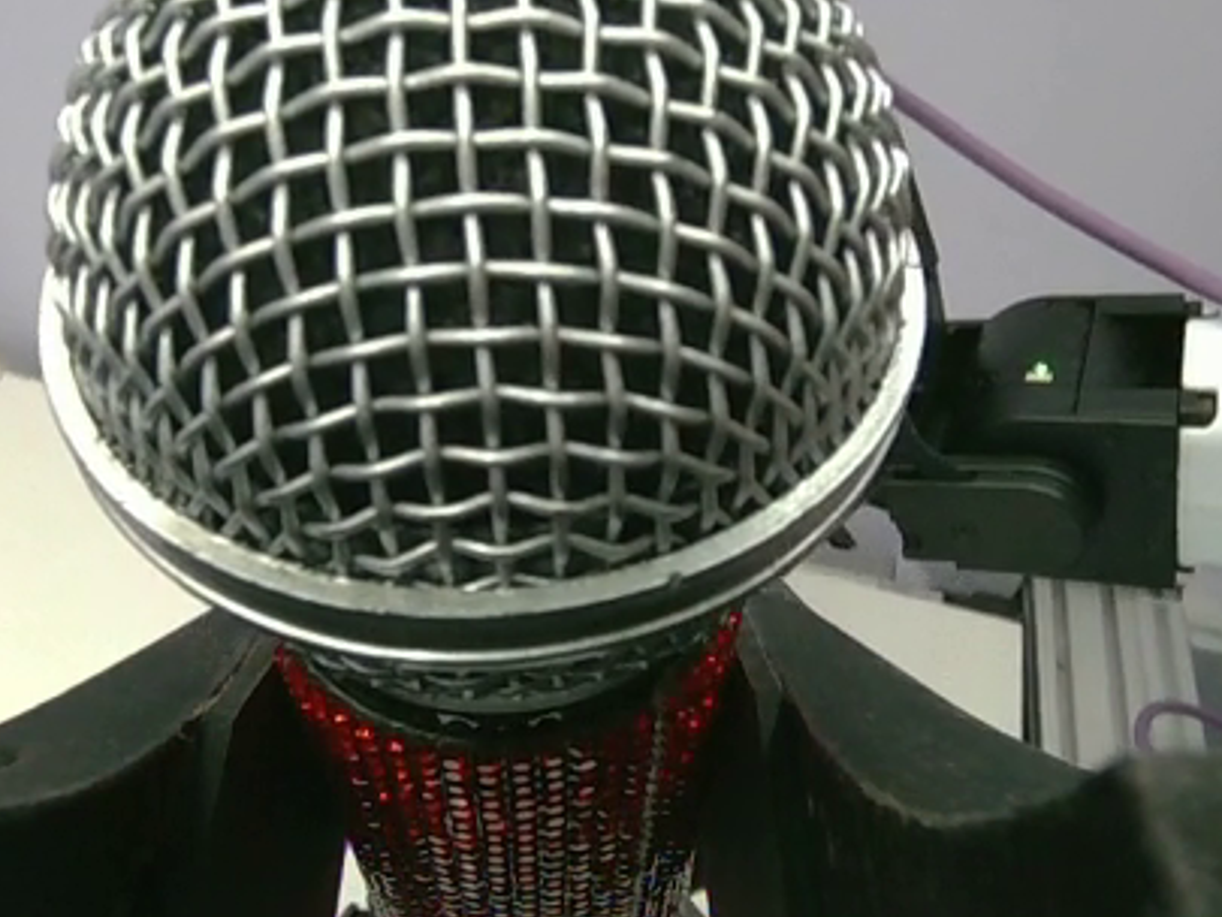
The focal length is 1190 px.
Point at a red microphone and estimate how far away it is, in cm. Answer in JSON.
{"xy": [484, 233], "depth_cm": 6.1}
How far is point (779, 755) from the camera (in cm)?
8.3
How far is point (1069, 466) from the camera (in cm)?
31.9
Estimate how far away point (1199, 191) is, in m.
0.580
